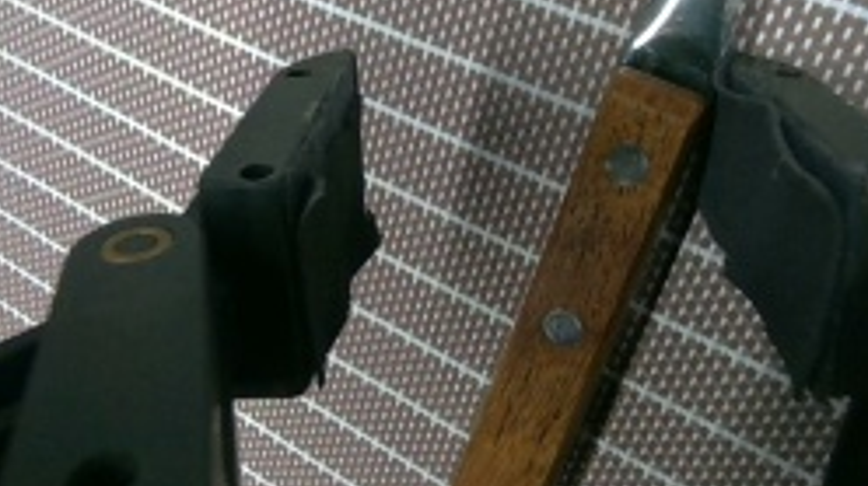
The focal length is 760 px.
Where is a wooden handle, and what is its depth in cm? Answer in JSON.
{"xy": [645, 131], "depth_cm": 9.6}
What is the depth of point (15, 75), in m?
0.169
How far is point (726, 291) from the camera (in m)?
0.110
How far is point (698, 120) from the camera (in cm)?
9.5
